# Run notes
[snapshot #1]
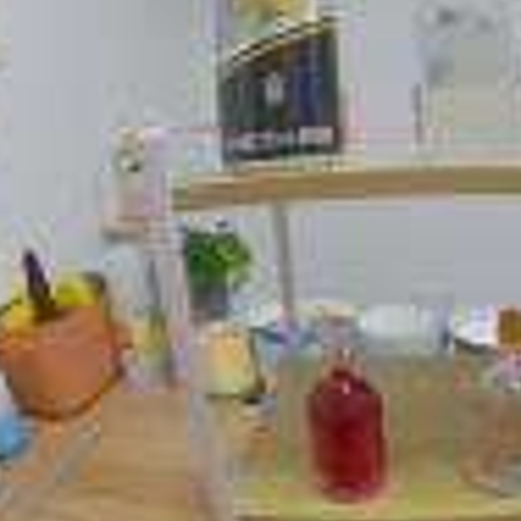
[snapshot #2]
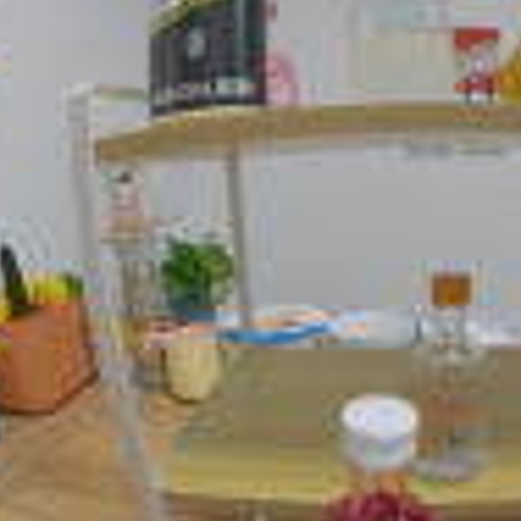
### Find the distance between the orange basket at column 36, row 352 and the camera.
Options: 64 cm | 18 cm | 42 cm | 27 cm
64 cm

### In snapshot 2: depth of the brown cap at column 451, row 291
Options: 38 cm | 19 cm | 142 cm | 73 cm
19 cm

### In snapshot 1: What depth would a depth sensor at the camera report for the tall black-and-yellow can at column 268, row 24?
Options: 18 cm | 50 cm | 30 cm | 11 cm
18 cm

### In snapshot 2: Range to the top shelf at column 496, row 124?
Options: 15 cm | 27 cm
15 cm

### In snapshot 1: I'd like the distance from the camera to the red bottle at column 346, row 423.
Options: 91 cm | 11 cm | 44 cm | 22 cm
22 cm

